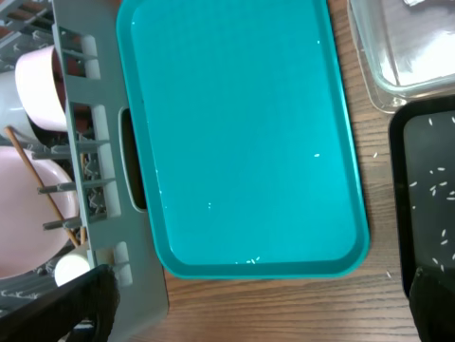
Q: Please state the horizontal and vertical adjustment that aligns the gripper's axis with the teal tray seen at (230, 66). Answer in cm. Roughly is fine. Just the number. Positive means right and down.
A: -4, -3
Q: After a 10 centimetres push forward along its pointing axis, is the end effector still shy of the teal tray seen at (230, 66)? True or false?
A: true
